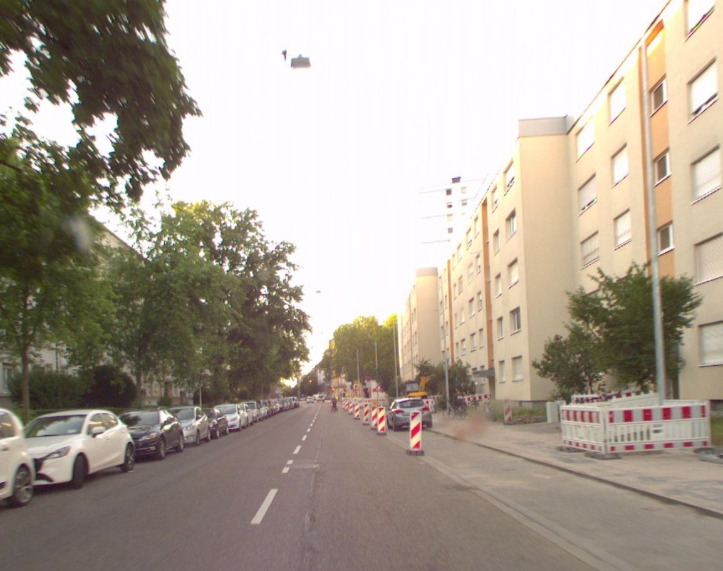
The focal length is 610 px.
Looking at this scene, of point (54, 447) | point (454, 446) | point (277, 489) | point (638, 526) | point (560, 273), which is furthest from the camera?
point (560, 273)

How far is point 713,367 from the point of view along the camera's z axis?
67.9 ft

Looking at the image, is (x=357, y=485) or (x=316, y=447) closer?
(x=357, y=485)

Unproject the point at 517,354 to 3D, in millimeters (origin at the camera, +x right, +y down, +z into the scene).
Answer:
(8923, 4071, 35618)

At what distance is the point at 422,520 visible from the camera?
721 cm

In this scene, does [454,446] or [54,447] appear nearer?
[54,447]

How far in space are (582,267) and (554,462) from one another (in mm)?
22408

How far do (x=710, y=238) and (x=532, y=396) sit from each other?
13657 mm

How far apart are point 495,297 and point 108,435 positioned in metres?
32.5

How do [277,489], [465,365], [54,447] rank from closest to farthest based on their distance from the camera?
[277,489] → [54,447] → [465,365]

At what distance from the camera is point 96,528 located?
22.0 feet

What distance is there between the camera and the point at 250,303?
55199 millimetres

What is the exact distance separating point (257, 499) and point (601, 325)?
1367 cm

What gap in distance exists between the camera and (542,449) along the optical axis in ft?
48.7

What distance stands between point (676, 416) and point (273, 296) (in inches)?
1738

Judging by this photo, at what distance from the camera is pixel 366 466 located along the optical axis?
13.1 meters

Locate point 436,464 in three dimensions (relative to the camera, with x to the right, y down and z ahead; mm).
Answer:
(1713, 4052, 13556)

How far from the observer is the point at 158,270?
101ft

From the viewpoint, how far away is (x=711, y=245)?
21478 millimetres

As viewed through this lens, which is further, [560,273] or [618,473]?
[560,273]

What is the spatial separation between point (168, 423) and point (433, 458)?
7694 mm

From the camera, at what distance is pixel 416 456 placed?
50.7 feet

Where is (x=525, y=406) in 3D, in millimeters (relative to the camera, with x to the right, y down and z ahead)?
(8247, 6137, 30828)
